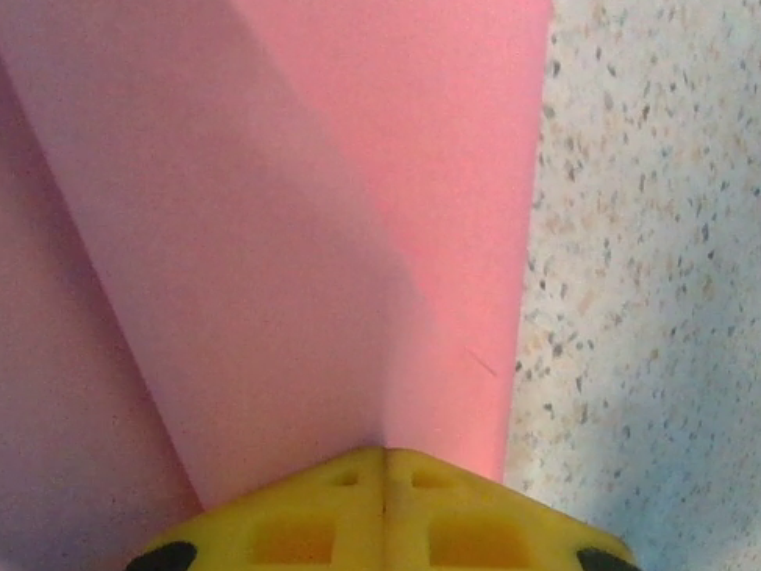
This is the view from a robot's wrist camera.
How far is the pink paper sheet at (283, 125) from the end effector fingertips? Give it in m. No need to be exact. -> The pink paper sheet is located 0.06 m from the end effector's fingertips.
